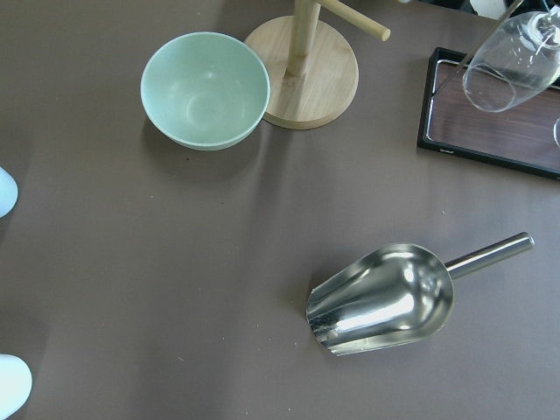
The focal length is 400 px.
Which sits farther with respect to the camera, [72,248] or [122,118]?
[122,118]

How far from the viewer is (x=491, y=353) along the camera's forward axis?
43.5cm

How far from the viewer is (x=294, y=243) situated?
1.473 ft

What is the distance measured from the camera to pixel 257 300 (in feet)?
1.414

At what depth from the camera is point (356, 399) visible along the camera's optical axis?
1.359 ft

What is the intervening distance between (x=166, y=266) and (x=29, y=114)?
0.791ft

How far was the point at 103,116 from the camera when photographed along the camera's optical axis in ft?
1.543

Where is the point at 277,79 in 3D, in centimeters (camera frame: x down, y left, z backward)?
(-15.5, 0.4, -48.5)

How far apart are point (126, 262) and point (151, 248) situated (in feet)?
0.099

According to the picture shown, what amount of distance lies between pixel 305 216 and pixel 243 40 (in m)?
0.238

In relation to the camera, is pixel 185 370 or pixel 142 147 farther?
pixel 142 147

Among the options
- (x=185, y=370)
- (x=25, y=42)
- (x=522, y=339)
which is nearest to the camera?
(x=185, y=370)

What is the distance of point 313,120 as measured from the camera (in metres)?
0.477

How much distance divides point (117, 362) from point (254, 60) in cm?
34.6

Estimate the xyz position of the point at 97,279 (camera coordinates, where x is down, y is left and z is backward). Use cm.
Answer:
(7.4, 19.3, -42.5)

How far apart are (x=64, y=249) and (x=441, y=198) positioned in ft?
1.393

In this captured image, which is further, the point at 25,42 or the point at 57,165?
the point at 25,42

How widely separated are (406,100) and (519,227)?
0.661 ft

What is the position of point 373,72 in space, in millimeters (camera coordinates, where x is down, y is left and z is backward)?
(-172, -116, -510)

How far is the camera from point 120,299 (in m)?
0.421

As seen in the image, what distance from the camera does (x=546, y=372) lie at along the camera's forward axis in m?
0.434

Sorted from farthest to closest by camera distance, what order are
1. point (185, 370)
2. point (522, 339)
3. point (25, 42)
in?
point (25, 42) > point (522, 339) > point (185, 370)

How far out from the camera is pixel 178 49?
44.4 cm
